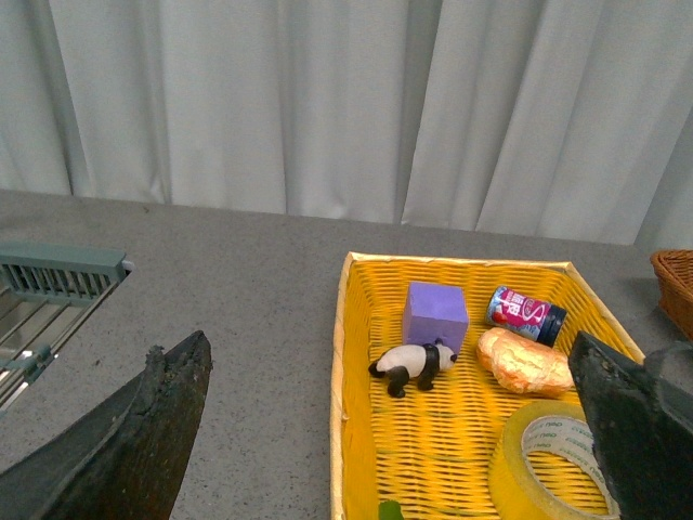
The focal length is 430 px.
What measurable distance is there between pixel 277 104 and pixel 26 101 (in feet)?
1.33

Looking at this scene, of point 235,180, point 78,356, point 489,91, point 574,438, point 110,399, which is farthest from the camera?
point 235,180

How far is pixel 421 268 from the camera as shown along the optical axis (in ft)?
1.76

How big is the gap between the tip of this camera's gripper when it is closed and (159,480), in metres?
0.05

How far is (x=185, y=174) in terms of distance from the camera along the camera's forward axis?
72.5cm

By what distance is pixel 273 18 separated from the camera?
1.928 feet

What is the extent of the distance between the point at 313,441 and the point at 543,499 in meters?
0.19

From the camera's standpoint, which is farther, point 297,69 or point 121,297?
point 297,69

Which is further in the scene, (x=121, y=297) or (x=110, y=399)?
(x=121, y=297)

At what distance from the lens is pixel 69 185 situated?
0.77 metres

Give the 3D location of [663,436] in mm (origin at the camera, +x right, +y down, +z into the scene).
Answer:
(54, 29, 73)

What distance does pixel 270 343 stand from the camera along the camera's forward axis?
489 mm

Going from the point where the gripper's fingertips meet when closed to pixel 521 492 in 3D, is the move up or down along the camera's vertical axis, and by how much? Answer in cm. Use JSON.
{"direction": "down", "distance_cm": 14.3}

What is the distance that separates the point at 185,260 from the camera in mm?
618

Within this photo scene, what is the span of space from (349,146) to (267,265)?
0.737 feet

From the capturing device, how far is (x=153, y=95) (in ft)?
2.20

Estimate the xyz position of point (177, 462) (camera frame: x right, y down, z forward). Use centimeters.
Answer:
(-3.3, 3.8, 8.3)

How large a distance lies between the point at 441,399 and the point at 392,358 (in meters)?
0.07

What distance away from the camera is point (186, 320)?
20.28 inches

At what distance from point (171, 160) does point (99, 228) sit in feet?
0.52

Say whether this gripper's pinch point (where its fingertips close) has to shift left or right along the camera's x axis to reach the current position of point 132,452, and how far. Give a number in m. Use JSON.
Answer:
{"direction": "left", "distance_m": 0.045}

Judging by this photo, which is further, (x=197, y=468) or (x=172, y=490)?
(x=197, y=468)

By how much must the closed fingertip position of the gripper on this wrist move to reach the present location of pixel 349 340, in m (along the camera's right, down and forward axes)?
(-0.007, 0.054, 0.321)

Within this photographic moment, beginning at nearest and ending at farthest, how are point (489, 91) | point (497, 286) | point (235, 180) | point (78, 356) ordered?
1. point (78, 356)
2. point (497, 286)
3. point (489, 91)
4. point (235, 180)

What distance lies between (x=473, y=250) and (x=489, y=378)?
27.4cm

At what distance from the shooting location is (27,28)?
626mm

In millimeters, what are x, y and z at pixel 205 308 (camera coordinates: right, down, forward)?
(-174, 52, 535)
